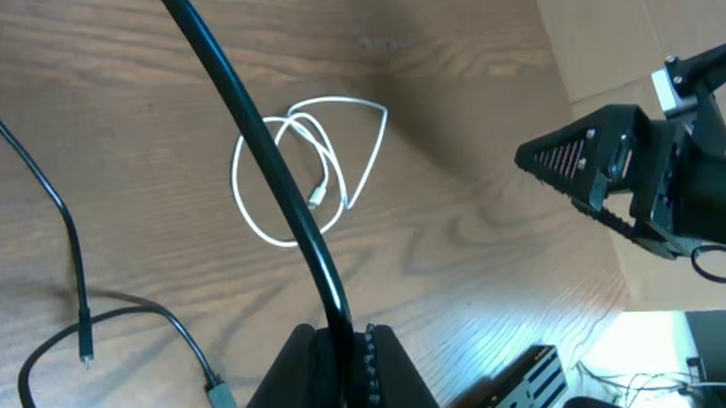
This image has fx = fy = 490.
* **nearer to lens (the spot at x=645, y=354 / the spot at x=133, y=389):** the spot at x=133, y=389
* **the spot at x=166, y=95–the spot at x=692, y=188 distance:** 37.2 cm
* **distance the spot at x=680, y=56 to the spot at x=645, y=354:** 291.3 cm
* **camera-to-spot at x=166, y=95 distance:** 37.6 cm
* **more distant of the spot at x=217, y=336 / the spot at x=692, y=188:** the spot at x=217, y=336
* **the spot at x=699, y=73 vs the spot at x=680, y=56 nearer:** the spot at x=699, y=73
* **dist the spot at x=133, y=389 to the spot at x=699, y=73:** 43.0 cm
